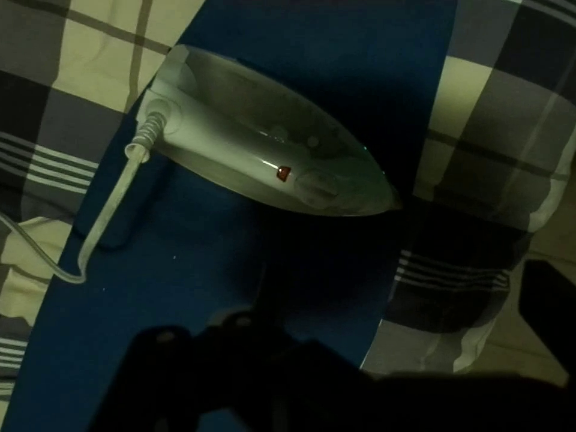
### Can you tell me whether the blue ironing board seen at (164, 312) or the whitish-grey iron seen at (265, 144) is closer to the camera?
the whitish-grey iron

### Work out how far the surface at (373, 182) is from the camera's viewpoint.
38.4 centimeters

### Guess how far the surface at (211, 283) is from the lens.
48.5 centimeters

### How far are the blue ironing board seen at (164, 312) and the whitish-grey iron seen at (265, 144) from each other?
26.1 centimeters

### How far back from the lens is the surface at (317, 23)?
41.3 centimeters

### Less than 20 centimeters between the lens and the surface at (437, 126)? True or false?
false

